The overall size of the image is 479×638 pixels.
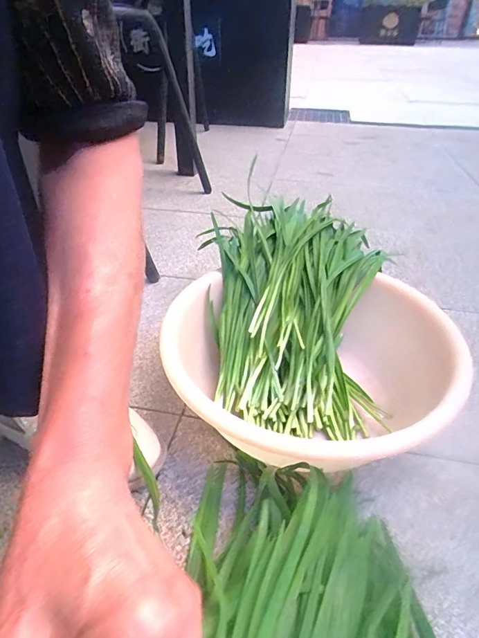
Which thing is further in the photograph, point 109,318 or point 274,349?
point 274,349

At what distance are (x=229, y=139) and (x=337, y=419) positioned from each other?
143.7 centimetres

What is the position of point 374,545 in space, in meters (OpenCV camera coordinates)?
(0.119, 0.200, 0.355)

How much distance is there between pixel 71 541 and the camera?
0.162m

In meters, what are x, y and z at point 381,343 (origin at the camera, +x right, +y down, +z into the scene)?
(0.172, 0.030, 0.488)

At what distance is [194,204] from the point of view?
98.7cm

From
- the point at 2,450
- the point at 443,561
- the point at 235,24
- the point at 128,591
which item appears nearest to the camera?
the point at 128,591

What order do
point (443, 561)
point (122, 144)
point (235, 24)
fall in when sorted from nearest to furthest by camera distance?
point (122, 144)
point (443, 561)
point (235, 24)

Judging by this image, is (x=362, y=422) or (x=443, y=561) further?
(x=362, y=422)

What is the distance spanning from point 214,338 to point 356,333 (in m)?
0.184

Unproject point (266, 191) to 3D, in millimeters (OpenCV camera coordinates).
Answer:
(78, -365, 1150)

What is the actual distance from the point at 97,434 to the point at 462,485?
1.269 ft

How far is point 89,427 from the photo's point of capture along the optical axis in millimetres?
202

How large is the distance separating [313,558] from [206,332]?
0.926 feet

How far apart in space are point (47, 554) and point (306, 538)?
217mm

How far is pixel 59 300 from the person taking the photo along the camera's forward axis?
238 millimetres

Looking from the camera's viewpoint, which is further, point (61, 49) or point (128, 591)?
point (61, 49)

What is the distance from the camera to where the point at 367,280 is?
0.528m

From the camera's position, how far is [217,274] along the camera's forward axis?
532 mm

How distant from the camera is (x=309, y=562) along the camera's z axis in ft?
1.007

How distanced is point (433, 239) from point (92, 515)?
84.5cm

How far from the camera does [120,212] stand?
252mm

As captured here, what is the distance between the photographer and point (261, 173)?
1.211 metres
